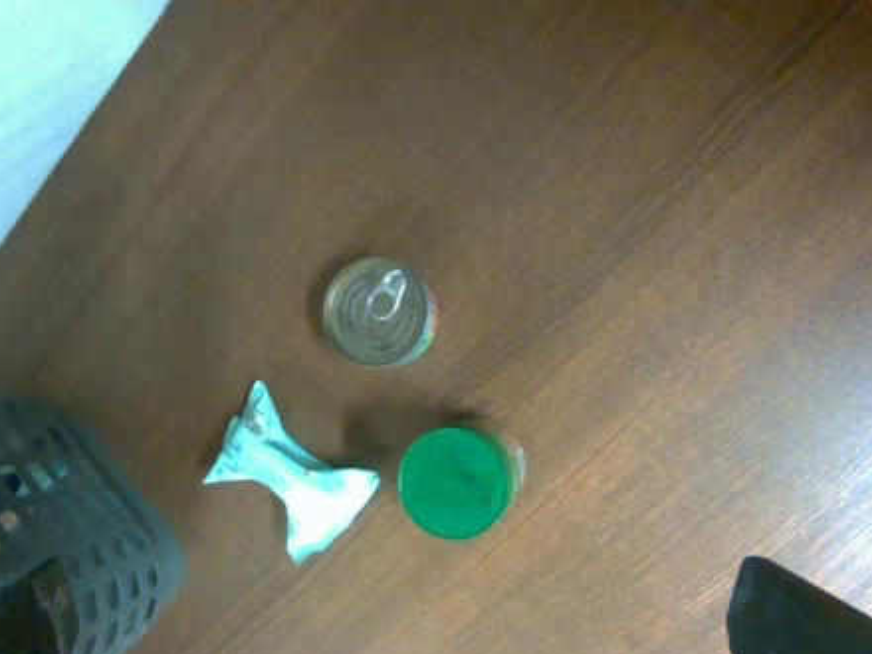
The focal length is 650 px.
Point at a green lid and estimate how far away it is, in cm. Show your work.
Location: (458, 484)
Edge pixels: (399, 483), (514, 483)
Size in pixels = 514 − 399 = 115 px
True size ≈ 6.7 cm
Distance from the camera = focal length × true size ÷ size in pixels = 650 × 6.7 ÷ 115 = 37.9 cm
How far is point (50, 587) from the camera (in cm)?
9.4
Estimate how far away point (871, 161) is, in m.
0.385
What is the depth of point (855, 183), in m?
0.388
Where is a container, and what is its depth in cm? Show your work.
Location: (379, 300)
Edge pixels: (324, 313), (436, 313)
Size in pixels = 436 − 324 = 112 px
True size ≈ 8.0 cm
Distance from the camera = focal length × true size ÷ size in pixels = 650 × 8.0 ÷ 112 = 46.4 cm
